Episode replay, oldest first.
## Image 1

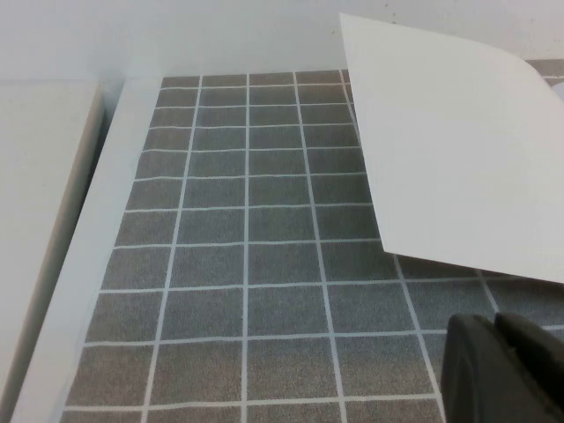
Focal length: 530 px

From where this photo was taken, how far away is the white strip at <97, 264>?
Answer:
about 34.3 centimetres
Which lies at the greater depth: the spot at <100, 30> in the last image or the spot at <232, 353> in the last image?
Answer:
the spot at <100, 30> in the last image
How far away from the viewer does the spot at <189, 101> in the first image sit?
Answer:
about 51.5 centimetres
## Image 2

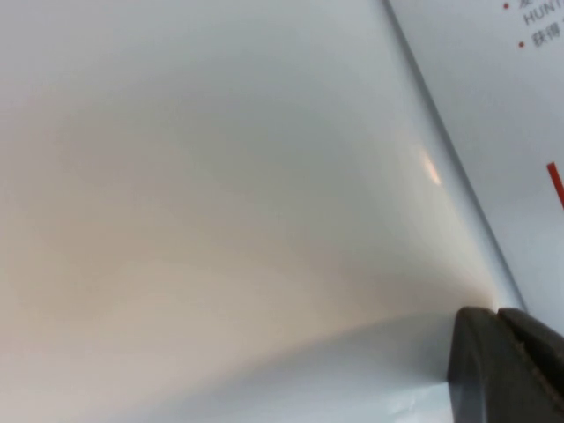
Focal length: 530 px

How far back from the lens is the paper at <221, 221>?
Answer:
about 11.4 centimetres
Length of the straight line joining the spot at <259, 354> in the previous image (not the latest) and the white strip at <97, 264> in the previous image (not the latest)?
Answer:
about 12.7 centimetres
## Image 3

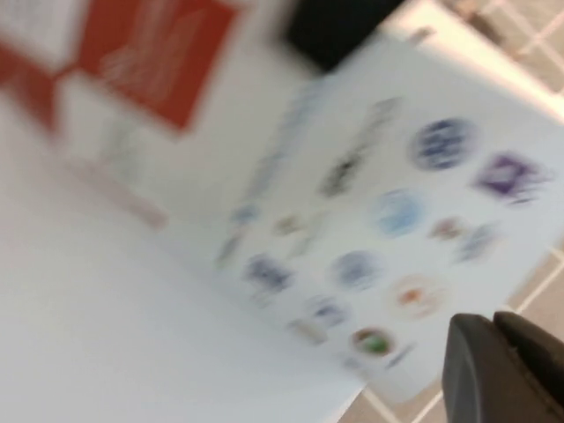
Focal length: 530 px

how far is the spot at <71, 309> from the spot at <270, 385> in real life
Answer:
about 11.8 centimetres
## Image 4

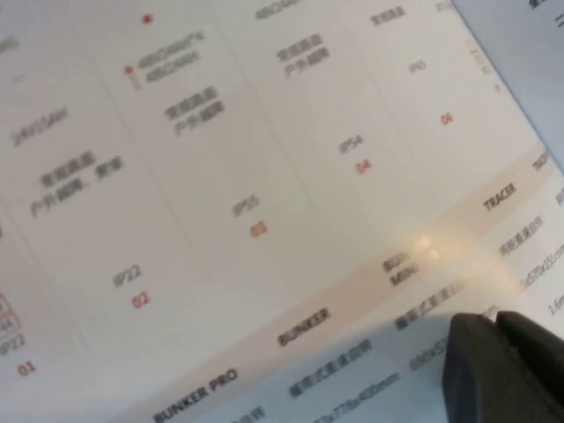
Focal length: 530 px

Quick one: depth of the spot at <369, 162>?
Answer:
about 13.3 centimetres
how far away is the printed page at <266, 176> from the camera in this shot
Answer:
about 12.6 centimetres
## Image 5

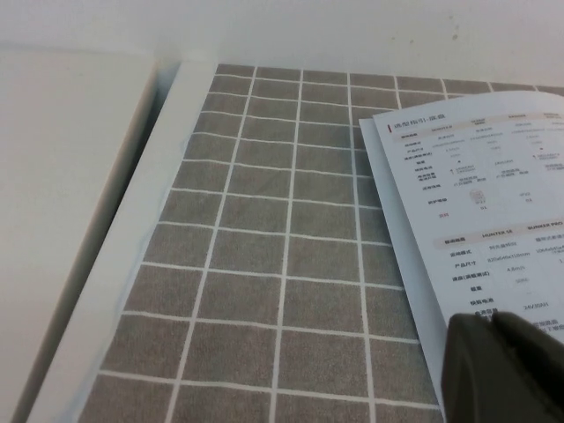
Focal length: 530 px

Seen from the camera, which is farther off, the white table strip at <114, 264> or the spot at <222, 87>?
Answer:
the spot at <222, 87>
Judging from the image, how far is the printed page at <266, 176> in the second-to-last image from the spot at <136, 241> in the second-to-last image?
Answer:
about 3.3 centimetres
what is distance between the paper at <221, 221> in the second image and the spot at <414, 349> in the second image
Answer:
about 5.7 centimetres
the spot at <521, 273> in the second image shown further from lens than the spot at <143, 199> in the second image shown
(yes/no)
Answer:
yes
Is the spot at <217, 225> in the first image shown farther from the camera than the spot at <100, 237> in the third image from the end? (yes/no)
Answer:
yes
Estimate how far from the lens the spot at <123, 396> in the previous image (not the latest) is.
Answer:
about 11.3 centimetres
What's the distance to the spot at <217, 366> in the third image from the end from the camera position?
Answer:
about 29.5 centimetres
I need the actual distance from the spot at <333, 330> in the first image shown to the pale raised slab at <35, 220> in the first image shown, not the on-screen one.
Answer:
about 22.4 centimetres
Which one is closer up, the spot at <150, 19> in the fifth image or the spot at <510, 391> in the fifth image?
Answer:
the spot at <510, 391> in the fifth image
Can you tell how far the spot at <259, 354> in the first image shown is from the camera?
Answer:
about 28.9 centimetres
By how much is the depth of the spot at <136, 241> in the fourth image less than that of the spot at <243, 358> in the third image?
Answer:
18.0 centimetres
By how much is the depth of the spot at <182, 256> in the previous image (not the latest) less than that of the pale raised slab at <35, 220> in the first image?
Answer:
25.7 centimetres
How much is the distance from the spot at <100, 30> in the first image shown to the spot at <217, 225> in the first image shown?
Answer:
about 27.4 centimetres
